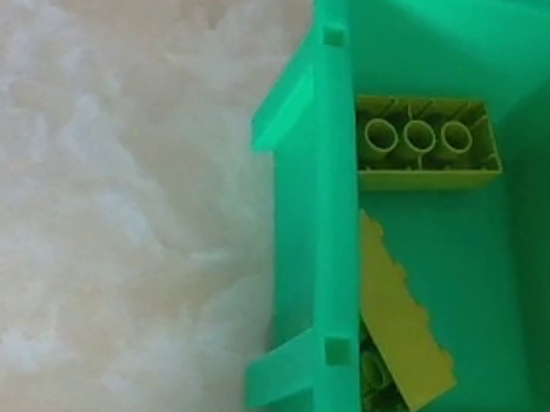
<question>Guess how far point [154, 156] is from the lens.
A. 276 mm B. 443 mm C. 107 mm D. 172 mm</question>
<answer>A</answer>
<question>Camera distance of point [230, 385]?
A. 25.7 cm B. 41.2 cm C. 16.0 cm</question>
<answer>A</answer>
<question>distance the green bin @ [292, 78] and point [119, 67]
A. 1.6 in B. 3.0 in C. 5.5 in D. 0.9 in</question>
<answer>B</answer>
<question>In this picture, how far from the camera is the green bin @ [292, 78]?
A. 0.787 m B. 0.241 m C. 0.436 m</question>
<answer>B</answer>
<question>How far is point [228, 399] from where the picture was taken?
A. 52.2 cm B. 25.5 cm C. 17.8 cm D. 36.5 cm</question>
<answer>B</answer>
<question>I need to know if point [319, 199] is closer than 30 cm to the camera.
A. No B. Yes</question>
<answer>B</answer>
